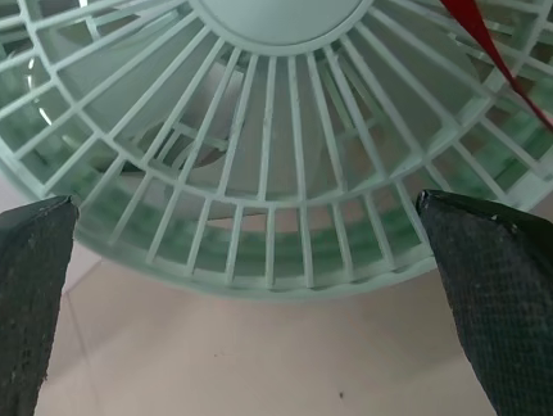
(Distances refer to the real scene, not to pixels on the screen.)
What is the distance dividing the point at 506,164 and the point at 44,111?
0.336ft

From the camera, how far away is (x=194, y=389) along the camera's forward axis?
0.675 ft

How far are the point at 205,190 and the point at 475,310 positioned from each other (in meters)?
0.060

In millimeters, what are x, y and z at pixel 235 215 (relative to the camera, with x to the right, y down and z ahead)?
(-10, 2, 116)

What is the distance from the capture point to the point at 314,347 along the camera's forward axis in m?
0.159

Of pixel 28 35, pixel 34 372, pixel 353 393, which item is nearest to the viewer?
pixel 34 372

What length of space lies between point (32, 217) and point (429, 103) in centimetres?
7.8

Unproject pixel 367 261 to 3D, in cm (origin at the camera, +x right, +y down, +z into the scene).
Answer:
(2.1, 1.2, 11.9)

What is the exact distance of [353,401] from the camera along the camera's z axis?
149 millimetres

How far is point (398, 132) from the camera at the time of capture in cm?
10.8

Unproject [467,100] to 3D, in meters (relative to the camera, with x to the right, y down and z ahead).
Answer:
(0.039, -0.022, 0.105)

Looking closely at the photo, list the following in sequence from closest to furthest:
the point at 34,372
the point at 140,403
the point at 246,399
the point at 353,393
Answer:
the point at 34,372
the point at 353,393
the point at 246,399
the point at 140,403

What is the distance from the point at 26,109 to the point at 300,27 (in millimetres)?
67

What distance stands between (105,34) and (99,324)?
194 millimetres

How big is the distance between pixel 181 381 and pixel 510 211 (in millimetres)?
167

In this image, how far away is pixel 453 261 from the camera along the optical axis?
3.67 inches

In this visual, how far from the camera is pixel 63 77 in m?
0.108

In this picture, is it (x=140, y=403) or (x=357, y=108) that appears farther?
(x=140, y=403)

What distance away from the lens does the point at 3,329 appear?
6.4cm

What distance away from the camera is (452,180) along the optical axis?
111mm

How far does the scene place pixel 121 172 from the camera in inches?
4.58

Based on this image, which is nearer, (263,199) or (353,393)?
(263,199)

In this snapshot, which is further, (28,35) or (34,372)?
(28,35)
